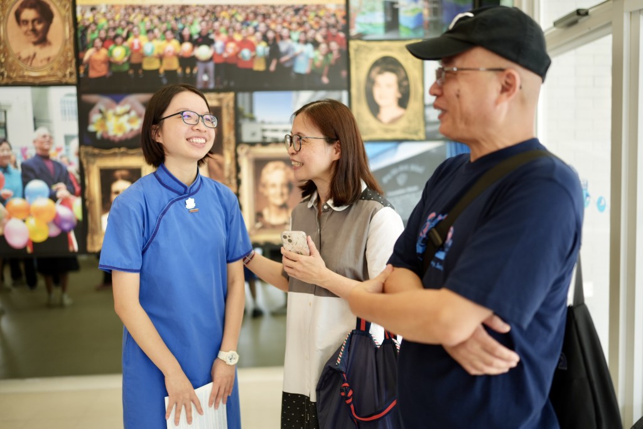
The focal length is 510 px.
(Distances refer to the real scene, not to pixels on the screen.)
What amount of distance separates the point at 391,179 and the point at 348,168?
2.44 meters

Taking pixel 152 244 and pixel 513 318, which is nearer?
pixel 513 318

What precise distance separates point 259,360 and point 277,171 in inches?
63.7

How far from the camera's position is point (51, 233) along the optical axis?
4.20 metres

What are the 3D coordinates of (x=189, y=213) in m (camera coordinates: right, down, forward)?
(-0.51, 0.00, 2.00)

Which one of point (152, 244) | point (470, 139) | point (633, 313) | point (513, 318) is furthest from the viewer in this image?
point (633, 313)

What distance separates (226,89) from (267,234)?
1257 millimetres

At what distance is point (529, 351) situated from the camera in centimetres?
116

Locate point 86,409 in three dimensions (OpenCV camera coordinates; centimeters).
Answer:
(-175, 145, 381)

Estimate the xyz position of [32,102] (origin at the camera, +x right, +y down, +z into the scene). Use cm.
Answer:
(-234, -91, 416)

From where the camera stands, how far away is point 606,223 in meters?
3.08

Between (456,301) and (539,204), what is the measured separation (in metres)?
0.27

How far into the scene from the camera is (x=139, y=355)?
6.35 feet

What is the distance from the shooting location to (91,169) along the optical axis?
420 cm

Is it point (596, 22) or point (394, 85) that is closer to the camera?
point (596, 22)

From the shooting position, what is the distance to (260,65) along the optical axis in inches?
168

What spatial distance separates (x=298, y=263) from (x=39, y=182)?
3162 millimetres

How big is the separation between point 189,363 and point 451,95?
1394mm

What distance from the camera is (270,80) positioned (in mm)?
4281

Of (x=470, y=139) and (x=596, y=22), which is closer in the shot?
(x=470, y=139)

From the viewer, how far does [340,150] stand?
2.07 meters

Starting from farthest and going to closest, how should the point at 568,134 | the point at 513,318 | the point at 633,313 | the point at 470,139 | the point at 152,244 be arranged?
the point at 568,134, the point at 633,313, the point at 152,244, the point at 470,139, the point at 513,318

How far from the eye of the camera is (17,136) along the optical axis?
414cm
